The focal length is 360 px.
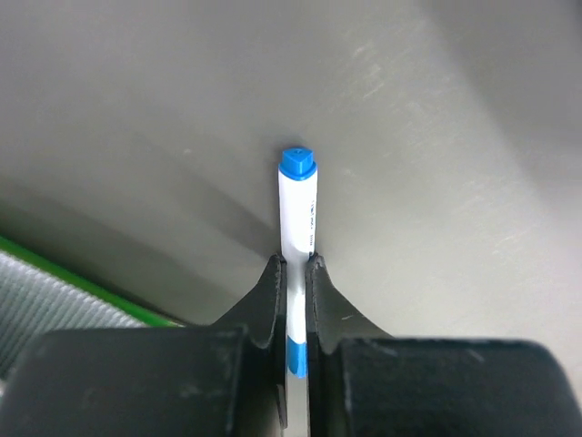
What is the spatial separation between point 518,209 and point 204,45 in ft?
0.428

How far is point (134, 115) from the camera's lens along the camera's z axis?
0.111m

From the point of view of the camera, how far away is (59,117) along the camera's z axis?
11.0 centimetres

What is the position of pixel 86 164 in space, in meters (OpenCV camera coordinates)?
(-0.071, -0.019, 0.120)

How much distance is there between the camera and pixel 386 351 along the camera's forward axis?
3.3 centimetres

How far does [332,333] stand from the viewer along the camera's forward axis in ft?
0.243

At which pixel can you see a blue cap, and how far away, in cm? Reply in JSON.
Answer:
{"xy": [297, 163], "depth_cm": 11.2}

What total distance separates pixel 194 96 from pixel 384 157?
66mm

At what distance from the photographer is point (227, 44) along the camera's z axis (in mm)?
101

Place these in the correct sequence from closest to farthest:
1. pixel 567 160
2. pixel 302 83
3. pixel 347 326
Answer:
pixel 347 326 → pixel 302 83 → pixel 567 160

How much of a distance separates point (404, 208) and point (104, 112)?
0.110 metres

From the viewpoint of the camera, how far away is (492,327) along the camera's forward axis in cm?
18.4

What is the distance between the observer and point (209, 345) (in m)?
0.033

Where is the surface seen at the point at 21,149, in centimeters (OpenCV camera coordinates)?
(-9.0, -2.3, 11.6)

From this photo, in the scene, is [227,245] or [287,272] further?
[227,245]

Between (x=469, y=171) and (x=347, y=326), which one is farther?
(x=469, y=171)

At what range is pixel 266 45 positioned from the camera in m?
0.102

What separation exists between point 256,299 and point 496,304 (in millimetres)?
135
